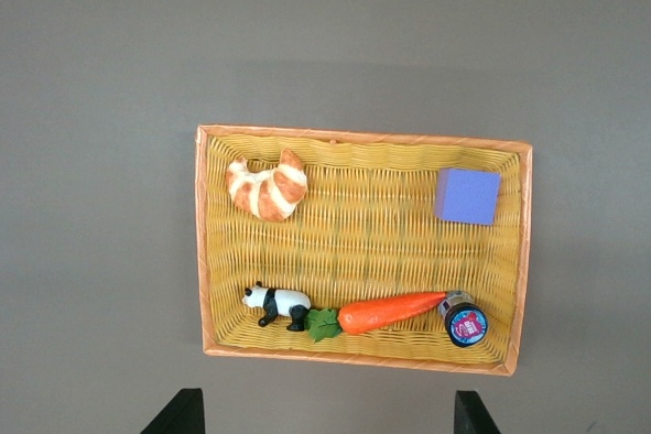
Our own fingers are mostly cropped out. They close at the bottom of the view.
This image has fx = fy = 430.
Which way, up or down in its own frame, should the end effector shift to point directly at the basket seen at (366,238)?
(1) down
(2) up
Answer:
2
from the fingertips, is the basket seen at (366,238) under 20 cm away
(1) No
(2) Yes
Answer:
1
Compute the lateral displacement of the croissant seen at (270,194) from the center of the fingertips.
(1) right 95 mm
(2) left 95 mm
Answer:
2
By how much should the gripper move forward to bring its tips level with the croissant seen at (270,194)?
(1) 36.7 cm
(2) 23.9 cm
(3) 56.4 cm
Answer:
1
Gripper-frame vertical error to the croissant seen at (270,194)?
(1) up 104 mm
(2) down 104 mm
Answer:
1
